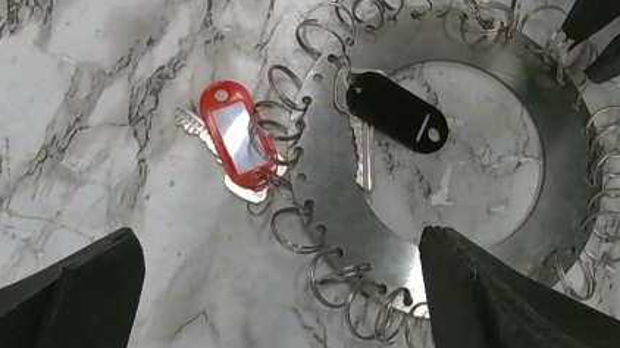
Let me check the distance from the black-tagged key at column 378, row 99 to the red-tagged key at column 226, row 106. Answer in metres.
About 0.064m.
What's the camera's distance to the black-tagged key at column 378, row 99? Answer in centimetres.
About 24.5cm.
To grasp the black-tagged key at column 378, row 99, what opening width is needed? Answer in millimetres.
About 21mm.
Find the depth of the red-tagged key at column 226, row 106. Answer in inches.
About 9.6in.
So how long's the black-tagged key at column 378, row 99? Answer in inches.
About 1.9in.
